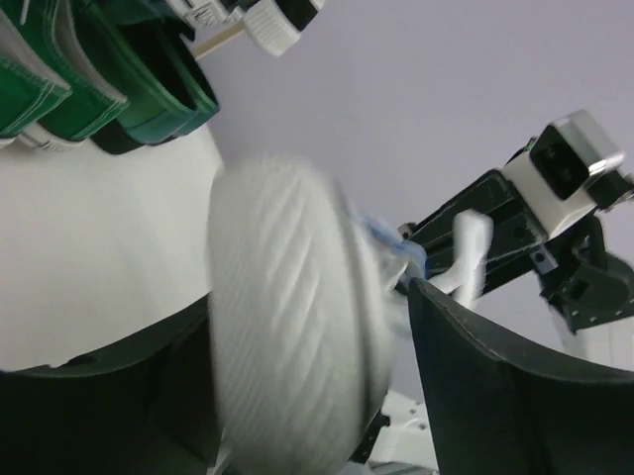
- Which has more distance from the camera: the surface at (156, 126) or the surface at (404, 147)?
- the surface at (404, 147)
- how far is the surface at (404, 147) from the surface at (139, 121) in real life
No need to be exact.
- 17 inches
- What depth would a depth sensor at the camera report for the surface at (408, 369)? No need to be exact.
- 29 inches
